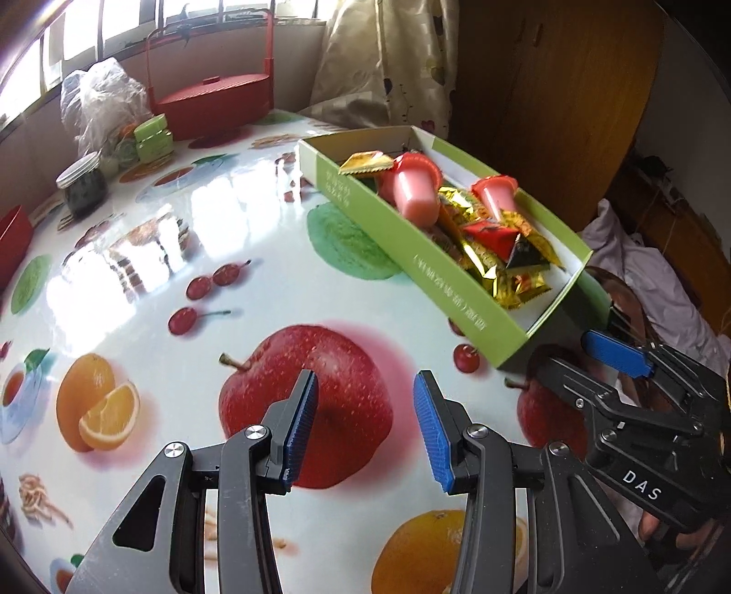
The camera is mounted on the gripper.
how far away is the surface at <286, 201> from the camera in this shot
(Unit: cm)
Somewhere near 22.0 centimeters.
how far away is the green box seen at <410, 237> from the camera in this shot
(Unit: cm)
Somewhere near 16.1 centimeters.
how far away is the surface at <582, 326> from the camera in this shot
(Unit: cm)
Somewhere near 17.5 centimeters.
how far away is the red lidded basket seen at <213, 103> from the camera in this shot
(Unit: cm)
Somewhere near 29.4 centimeters.
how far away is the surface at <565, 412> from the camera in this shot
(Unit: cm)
Somewhere near 13.3 centimeters.
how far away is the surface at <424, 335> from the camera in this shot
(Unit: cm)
Somewhere near 15.7 centimeters.
